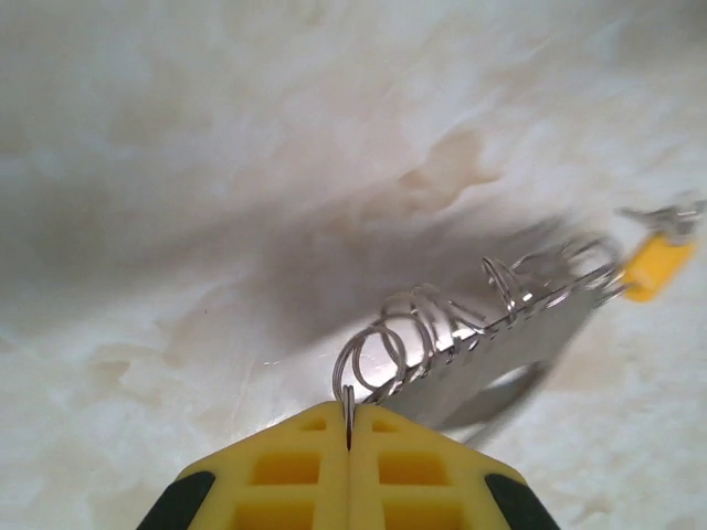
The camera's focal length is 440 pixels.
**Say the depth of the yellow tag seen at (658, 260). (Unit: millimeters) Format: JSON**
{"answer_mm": 211}

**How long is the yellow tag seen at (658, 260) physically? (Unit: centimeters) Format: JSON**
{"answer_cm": 3.4}

